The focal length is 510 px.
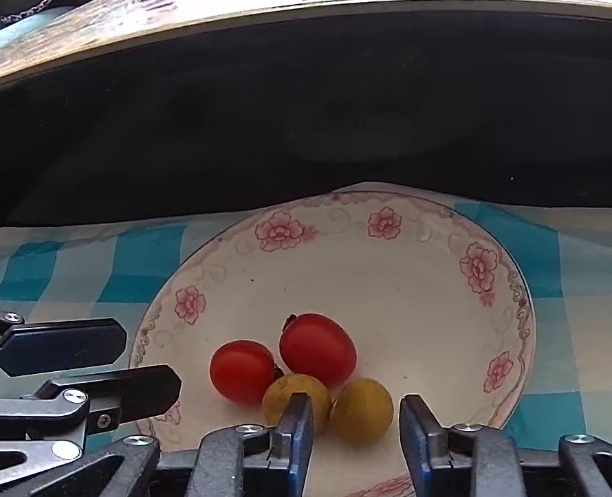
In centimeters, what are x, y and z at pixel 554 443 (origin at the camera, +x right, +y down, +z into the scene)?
(9.8, 7.7, 17.5)

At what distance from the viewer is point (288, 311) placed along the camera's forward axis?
0.254 meters

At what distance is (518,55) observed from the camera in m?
0.212

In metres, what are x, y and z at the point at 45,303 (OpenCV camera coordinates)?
(-0.178, 0.034, 0.313)

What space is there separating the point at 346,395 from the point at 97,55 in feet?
0.710

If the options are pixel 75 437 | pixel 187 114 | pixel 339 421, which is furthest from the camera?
pixel 187 114

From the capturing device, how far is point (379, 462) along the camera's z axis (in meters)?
0.180

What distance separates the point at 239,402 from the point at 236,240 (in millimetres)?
92

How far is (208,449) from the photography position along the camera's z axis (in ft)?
0.283

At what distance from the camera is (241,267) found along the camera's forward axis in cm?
27.1

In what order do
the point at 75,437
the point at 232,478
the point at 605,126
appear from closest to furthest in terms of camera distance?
1. the point at 232,478
2. the point at 75,437
3. the point at 605,126

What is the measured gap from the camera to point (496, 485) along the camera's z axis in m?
0.070

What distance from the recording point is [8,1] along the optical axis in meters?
0.561

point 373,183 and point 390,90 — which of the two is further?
point 373,183

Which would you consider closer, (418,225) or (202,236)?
(418,225)

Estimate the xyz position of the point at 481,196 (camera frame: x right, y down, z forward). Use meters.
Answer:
(0.098, -0.030, 0.273)

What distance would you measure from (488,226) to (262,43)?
0.145m

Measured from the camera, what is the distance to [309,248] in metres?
0.276

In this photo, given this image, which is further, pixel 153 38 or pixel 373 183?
pixel 373 183

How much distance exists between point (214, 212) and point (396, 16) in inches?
6.79

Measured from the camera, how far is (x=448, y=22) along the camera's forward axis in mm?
203

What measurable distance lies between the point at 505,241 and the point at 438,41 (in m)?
0.104

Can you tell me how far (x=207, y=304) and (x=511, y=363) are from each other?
152mm
